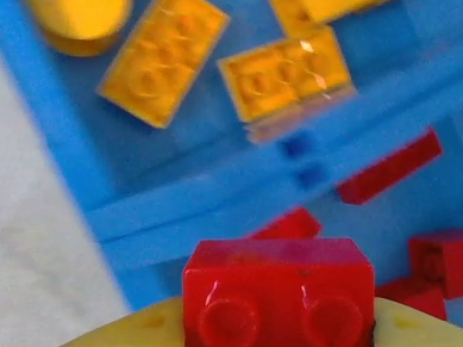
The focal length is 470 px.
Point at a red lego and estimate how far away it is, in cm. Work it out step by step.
Pixel: (279, 313)
Endpoints: (186, 336), (371, 336)
Span in the image = 371 - 186 = 185 px
Real span ≈ 2.9 cm
Depth = focal length × real span / span in the image = 470 × 2.9 / 185 = 7.4 cm
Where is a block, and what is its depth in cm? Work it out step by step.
Pixel: (456, 259)
Endpoints: (451, 230), (458, 297)
Span in the image = √((458 - 451)² + (297 - 230)²) = 67 px
Real span ≈ 3.8 cm
Depth = focal length × real span / span in the image = 470 × 3.8 / 67 = 26.7 cm
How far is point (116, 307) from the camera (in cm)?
22.6
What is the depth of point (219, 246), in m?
0.082
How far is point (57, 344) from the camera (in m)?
0.215
